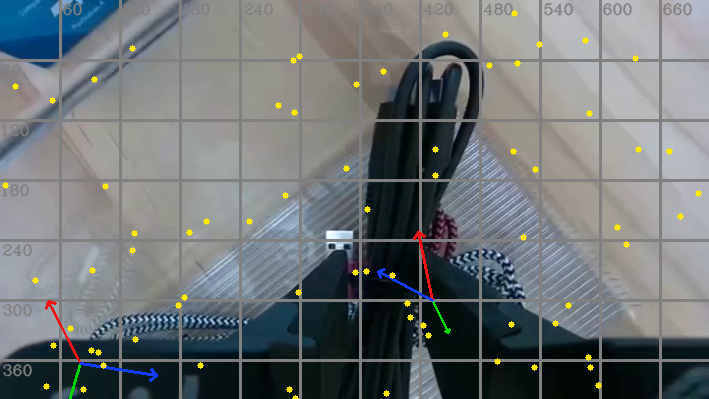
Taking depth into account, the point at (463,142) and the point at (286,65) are 79 mm apart.
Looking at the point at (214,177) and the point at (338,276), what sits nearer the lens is the point at (338,276).
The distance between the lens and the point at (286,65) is 150 mm.
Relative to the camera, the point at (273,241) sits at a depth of 150 mm.
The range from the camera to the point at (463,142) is 130 mm.
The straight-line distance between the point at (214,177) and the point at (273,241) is 37 mm.
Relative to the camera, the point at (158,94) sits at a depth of 153 mm.
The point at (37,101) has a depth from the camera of 156 mm.
